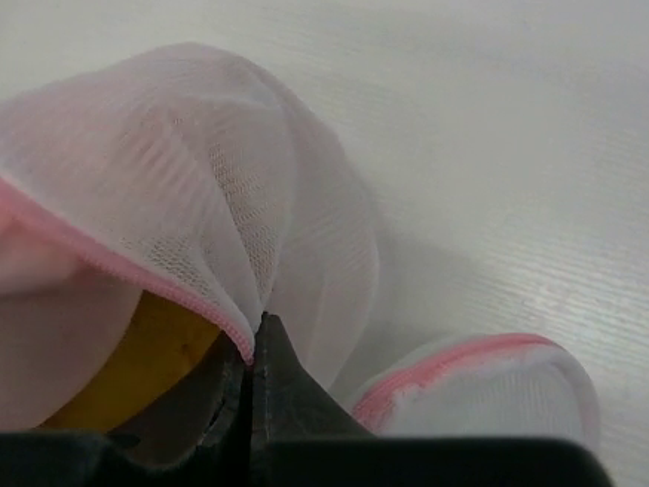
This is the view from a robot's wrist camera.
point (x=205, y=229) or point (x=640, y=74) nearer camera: Point (x=205, y=229)
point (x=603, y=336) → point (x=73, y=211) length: 209 millimeters
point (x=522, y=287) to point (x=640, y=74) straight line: 100 millimeters
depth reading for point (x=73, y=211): 106 millimeters
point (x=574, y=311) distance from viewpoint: 241 millimeters
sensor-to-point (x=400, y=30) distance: 269 millimeters
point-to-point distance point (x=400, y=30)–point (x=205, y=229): 183 millimeters
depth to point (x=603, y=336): 238 millimeters
